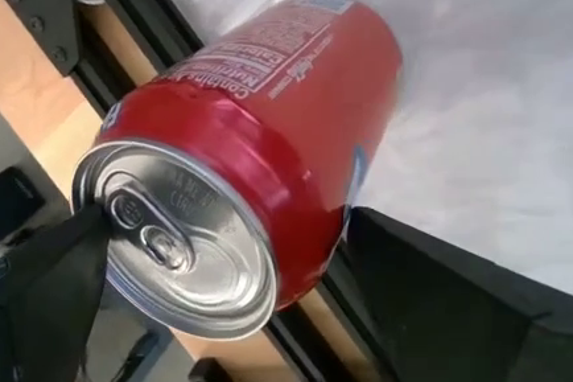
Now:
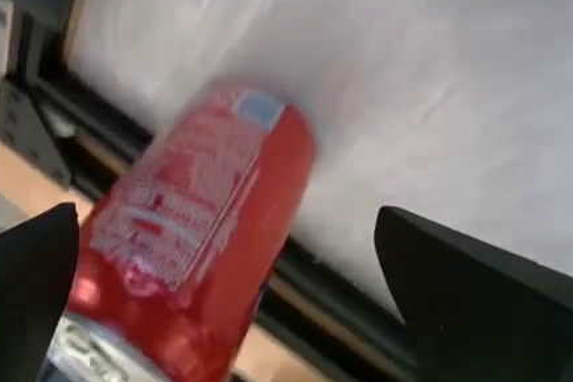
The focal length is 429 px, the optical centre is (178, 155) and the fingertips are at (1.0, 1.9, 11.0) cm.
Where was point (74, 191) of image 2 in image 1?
[73, 80]
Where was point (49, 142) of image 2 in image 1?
[69, 5]
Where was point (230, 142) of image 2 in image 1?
[296, 16]
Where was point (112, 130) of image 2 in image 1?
[149, 5]
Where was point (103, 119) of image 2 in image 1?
out of view
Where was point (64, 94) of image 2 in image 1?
out of view
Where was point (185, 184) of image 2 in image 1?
[247, 38]
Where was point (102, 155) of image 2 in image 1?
[125, 42]
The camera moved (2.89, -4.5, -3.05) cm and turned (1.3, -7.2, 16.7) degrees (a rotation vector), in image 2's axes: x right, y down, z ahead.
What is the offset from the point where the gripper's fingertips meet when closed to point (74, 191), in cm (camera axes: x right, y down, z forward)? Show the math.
In image 1: (73, 80)
Lens distortion: small
With the camera's turn undone = (73, 80) rotated by (-1.3, 7.2, -16.7) degrees = (113, 116)
Shift in y = 116 - 191 = -75 px
Pixels from centre = 116 - 155 = -39 px
Depth = (focal length · move down - pixels from centre · move ahead) / shift = (429 · (-4.5) - (-39) · (-3.05)) / (-75) = (-1930.5 - 118.95) / (-75) = -2049.45 / (-75) = 27.3 cm
Right of the camera = (x - centre x) · depth / focal length = (74 - 178) · 27.3 / 429 = -6.6 cm
Down from the camera = (y - centre y) · depth / focal length = (191 - 155) · 27.3 / 429 = 2.3 cm
Offset = (right, down, depth) - fingertips = (-6.6, 2.3, 27.3) - (1.0, 1.9, 11.0) = (-7.6, 0.4, 16.3) cm
If I closed now, would that point be between the fingertips? no
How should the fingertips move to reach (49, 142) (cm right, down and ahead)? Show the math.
In image 1: (69, 5)
Lens distortion: small
With the camera's turn undone = (69, 5) rotated by (-1.3, 7.2, -16.7) degrees = (89, 48)
Shift in y = 48 - 142 = -94 px
Pixels from centre = 48 - 155 = -107 px
Depth = (focal length · move down - pixels from centre · move ahead) / shift = (429 · (-4.5) - (-107) · (-3.05)) / (-94) = (-1930.5 - 326.35) / (-94) = -2256.85 / (-94) = 24.0 cm
Right of the camera = (x - centre x) · depth / focal length = (49 - 178) · 24.0 / 429 = -7.2 cm
Down from the camera = (y - centre y) · depth / focal length = (142 - 155) · 24.0 / 429 = -0.7 cm
Offset = (right, down, depth) - fingertips = (-7.2, -0.7, 24.0) - (1.0, 1.9, 11.0) = (-8.2, -2.6, 13.0) cm
If I closed now, would that point be between the fingertips? no
